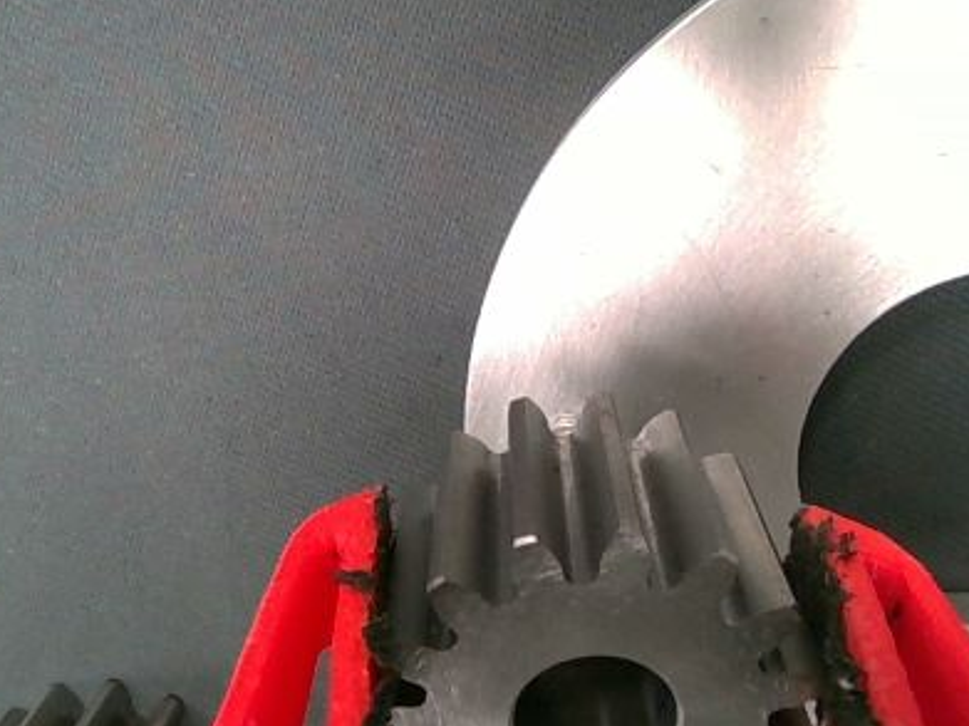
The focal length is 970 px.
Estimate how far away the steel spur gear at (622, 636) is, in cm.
8.0
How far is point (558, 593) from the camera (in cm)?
7.8
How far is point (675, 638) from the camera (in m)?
0.080
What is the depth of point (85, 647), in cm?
15.9
